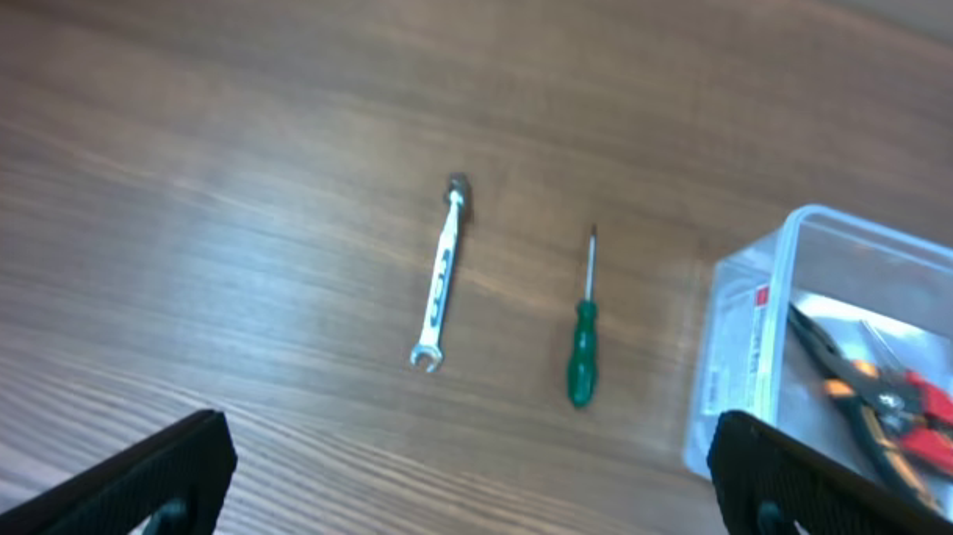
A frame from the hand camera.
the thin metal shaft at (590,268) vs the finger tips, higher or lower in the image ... Higher.
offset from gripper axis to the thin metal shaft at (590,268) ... Right 8.6cm, then down 10.6cm.
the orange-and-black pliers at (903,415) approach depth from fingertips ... 20.0cm.
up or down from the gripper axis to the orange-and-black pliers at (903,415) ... Down.
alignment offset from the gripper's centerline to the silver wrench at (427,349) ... Left 3.3cm, then down 13.9cm.
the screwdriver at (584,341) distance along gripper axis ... 22.3cm.
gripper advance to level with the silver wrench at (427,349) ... 21.3cm.
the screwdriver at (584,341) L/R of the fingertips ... Right.
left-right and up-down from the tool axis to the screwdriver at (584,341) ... Right 7.6cm, then down 14.0cm.
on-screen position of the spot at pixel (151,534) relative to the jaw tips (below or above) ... Below.
